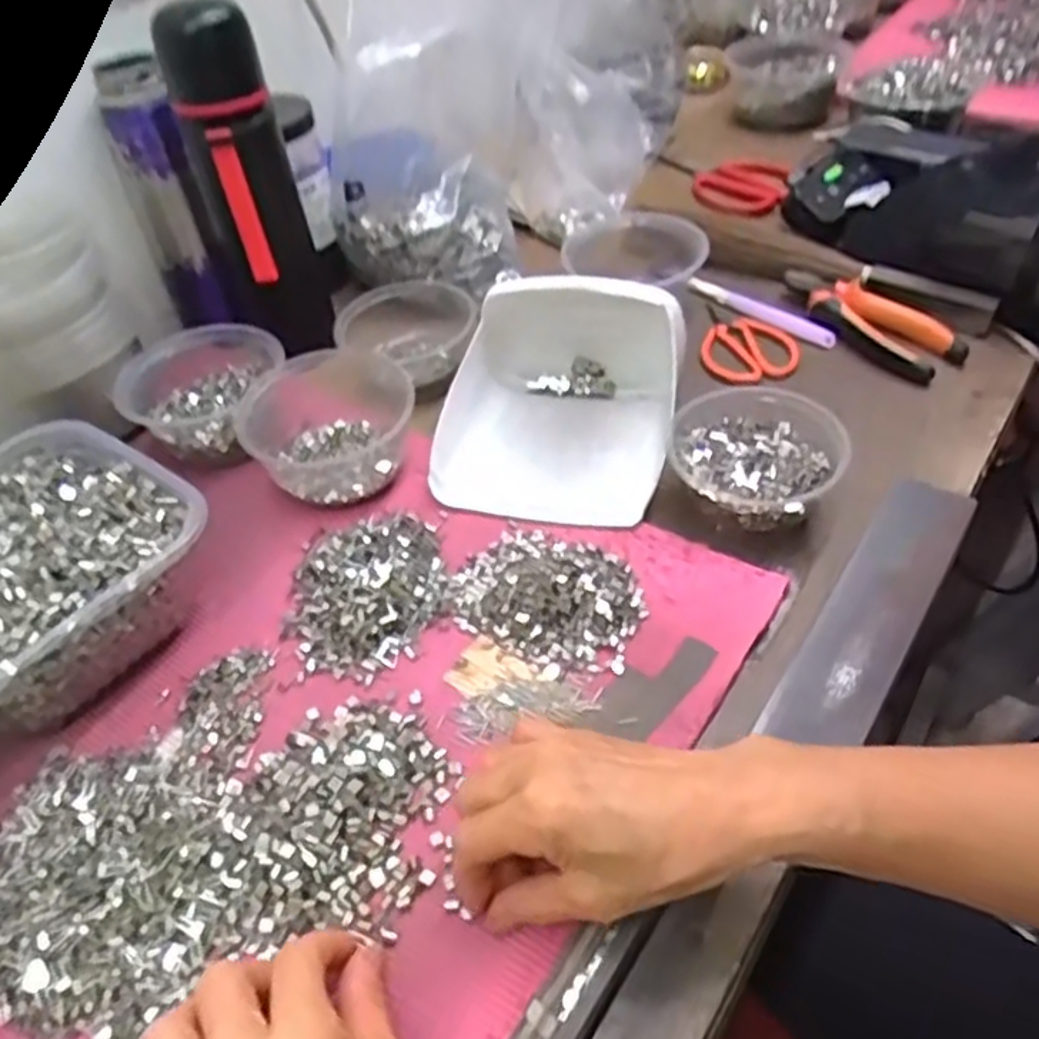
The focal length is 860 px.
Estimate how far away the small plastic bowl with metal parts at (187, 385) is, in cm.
62.2
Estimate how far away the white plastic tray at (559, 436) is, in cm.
57.9
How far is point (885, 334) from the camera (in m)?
0.66
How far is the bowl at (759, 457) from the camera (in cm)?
54.0
